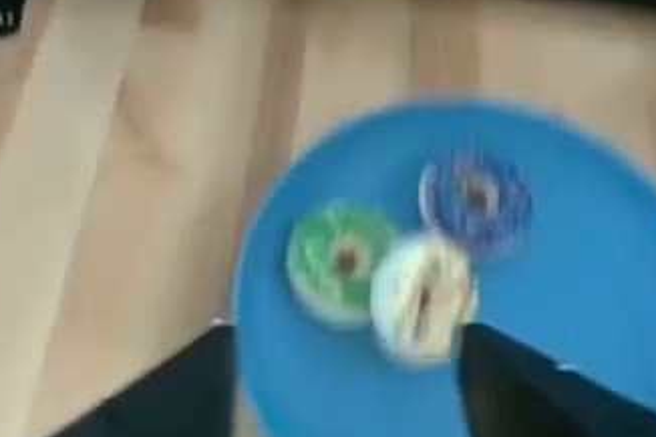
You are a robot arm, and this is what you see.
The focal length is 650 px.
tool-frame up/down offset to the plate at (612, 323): down 0.068 metres
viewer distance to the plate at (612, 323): 0.270 metres
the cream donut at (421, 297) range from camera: 0.245 metres
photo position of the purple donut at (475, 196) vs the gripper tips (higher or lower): higher
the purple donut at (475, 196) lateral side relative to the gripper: right
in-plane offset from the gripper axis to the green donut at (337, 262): right 0.006 metres / down 0.039 metres
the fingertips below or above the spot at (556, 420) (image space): above
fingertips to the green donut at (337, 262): 0.146 metres
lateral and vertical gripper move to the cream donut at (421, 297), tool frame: right 0.037 metres / down 0.047 metres
